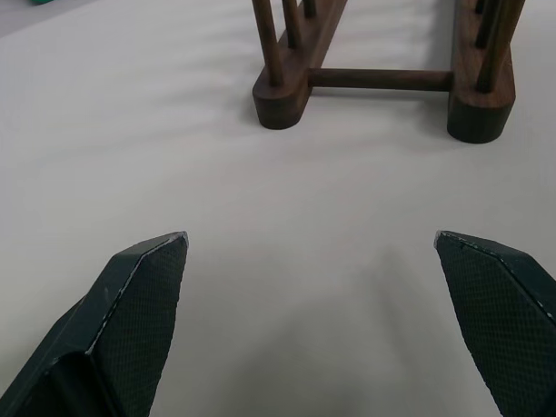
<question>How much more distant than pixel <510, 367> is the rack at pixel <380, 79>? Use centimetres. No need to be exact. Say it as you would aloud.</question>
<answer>Eleven centimetres.</answer>
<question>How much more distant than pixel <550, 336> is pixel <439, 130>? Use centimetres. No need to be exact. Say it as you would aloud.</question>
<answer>Eleven centimetres.</answer>
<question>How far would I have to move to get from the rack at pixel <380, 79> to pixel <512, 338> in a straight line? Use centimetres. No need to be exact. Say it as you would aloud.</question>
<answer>Fifteen centimetres.</answer>
